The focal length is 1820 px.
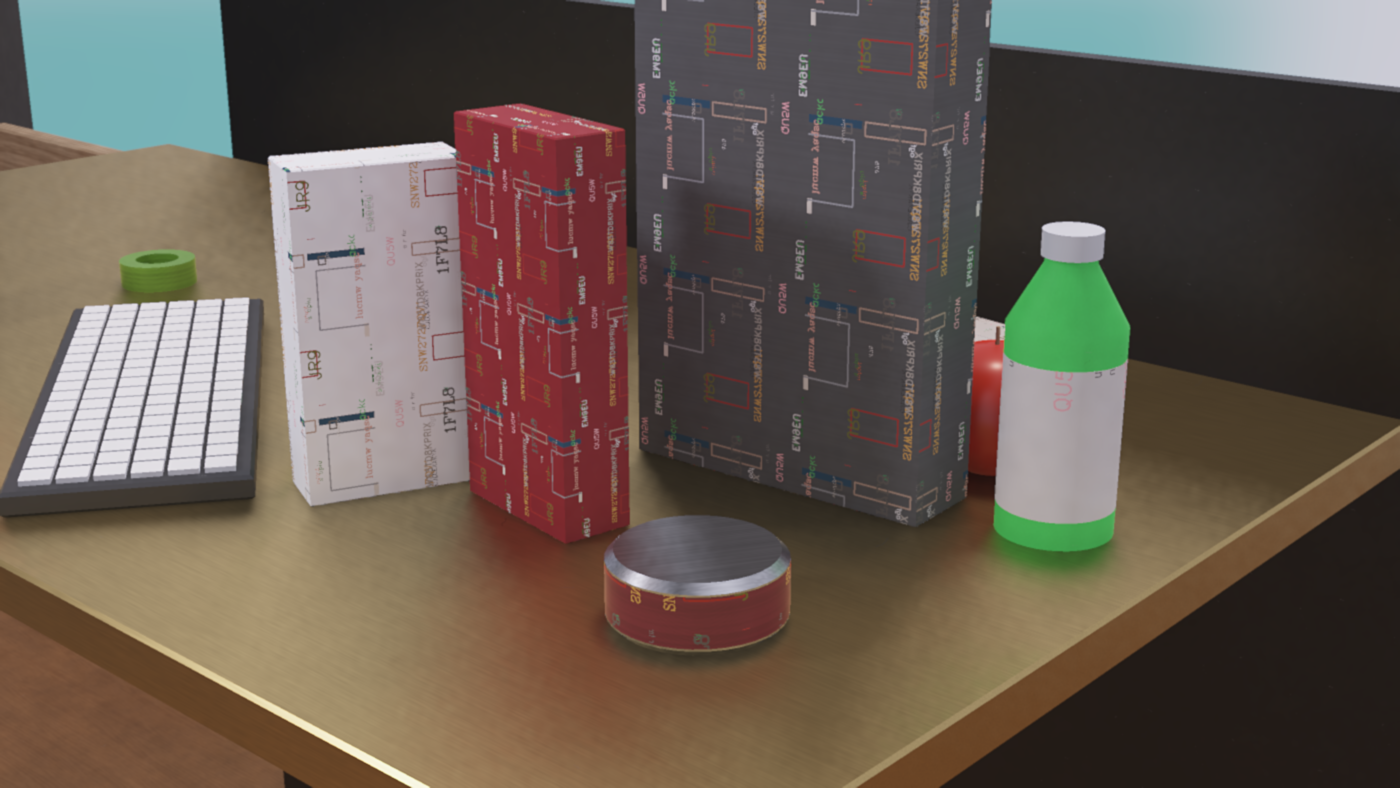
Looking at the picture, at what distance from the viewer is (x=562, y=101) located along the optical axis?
1632 mm

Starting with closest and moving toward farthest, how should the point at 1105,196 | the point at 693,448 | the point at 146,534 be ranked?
1. the point at 146,534
2. the point at 693,448
3. the point at 1105,196

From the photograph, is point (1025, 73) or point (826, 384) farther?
point (1025, 73)

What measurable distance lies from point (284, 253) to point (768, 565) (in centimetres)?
31.4

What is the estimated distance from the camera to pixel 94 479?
3.154 ft

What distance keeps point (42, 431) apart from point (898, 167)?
0.505 m

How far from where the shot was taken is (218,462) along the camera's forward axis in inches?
38.56

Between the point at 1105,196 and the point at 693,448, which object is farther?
the point at 1105,196

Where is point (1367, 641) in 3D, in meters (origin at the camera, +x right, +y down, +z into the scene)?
(0.455, 0.169, 1.239)

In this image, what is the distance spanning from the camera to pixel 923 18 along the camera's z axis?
2.818 feet

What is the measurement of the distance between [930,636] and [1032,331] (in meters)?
0.164

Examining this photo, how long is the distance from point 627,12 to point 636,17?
60.1 centimetres

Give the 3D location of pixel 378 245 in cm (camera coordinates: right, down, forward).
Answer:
(-16.6, -7.7, 93.8)

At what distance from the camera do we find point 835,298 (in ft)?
3.058

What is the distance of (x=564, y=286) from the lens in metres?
0.876

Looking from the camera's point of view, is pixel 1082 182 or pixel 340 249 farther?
pixel 1082 182

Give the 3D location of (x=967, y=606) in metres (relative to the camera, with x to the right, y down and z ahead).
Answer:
(0.125, 0.099, 0.849)

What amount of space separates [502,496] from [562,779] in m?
0.277

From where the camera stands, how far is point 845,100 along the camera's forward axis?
898 millimetres

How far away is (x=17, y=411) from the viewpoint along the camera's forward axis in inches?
43.67

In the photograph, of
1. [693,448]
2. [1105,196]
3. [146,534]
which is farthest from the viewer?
[1105,196]

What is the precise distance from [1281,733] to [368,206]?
771 mm

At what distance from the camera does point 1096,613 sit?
842 mm
